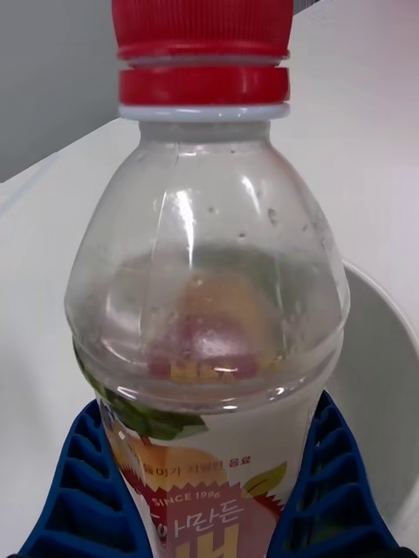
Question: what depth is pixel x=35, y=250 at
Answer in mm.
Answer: 574

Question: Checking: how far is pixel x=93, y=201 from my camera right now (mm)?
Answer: 594

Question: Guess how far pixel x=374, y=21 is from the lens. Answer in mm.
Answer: 676

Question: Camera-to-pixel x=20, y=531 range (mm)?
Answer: 403

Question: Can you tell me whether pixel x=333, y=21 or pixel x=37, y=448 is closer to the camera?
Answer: pixel x=37, y=448

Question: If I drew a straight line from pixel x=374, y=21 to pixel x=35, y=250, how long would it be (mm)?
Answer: 784

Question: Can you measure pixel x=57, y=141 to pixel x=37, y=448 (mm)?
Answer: 634

